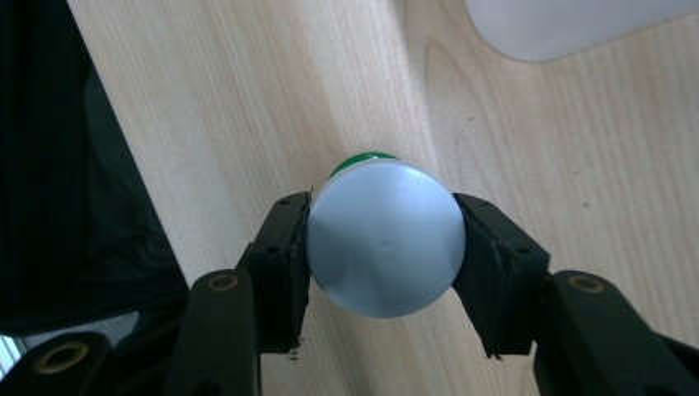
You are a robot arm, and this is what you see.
Judged by distance to the camera, the round white lid versus the box near (569, 20) is closer.
If the robot picked up the box near (569, 20), it would carry it to the round white lid by moving it to the left in the frame.
In image terms, the vertical direction the box near (569, 20) must move to reach the round white lid is down.
